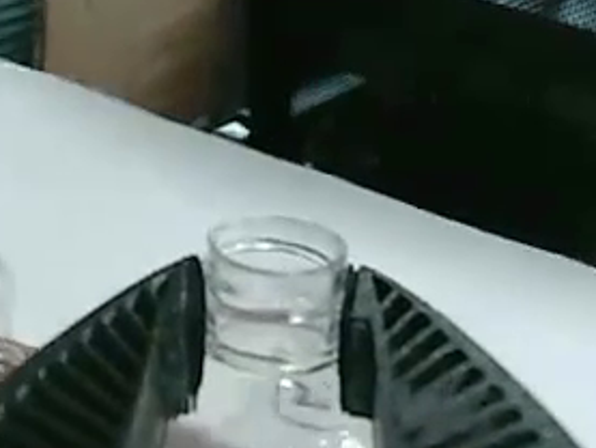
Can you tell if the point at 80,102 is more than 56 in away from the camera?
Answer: no
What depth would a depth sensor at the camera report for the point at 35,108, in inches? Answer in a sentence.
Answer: It's 22.2 in away.
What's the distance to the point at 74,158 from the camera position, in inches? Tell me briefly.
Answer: 20.5 in.
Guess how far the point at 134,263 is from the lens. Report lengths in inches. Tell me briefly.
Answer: Roughly 17.4 in.
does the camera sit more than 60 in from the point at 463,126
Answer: no
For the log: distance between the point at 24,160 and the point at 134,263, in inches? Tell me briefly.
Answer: Just about 4.3 in.
